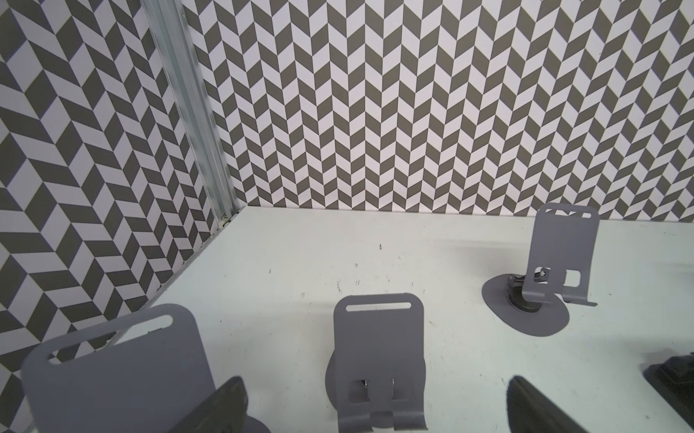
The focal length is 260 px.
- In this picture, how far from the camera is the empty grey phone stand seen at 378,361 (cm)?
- The empty grey phone stand seen at 378,361 sits about 16.7 cm away.
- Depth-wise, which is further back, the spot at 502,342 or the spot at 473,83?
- The spot at 473,83 is more distant.
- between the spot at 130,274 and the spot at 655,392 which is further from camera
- I'd go with the spot at 130,274.
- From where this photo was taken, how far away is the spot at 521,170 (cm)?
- That's 42.7 cm.
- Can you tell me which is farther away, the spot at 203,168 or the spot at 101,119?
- The spot at 203,168 lies farther out.
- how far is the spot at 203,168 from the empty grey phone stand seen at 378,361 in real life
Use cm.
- About 43.5 cm apart.
